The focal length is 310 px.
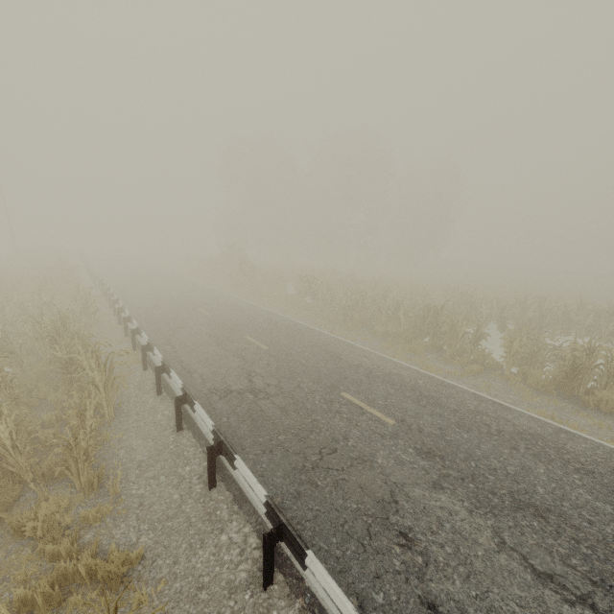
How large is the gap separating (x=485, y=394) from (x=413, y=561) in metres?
6.62

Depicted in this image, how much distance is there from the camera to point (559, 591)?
390 centimetres

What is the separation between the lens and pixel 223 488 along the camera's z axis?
555cm

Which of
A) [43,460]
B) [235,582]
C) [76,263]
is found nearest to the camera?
[235,582]

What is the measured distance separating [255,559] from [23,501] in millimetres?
4191

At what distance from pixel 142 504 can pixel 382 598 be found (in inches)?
158

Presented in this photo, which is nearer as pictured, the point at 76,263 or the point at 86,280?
the point at 86,280

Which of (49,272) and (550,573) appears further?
(49,272)

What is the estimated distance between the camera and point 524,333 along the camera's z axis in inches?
519

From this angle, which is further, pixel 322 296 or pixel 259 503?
pixel 322 296

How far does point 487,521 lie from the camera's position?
484cm

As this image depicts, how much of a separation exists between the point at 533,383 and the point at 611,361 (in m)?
2.21

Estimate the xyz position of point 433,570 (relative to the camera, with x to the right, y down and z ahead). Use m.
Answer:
(1.70, 3.55, 4.13)

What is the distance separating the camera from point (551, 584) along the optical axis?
3.98 metres

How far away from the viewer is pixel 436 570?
413 cm

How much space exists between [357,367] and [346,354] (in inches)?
50.6

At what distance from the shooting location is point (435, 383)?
381 inches

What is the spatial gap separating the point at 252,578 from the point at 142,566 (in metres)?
1.56

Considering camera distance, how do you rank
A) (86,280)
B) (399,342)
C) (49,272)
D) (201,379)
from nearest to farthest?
(201,379), (399,342), (49,272), (86,280)

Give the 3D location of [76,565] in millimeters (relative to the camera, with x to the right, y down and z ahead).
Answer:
(-2996, 3357, 3986)

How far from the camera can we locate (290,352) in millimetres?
11508
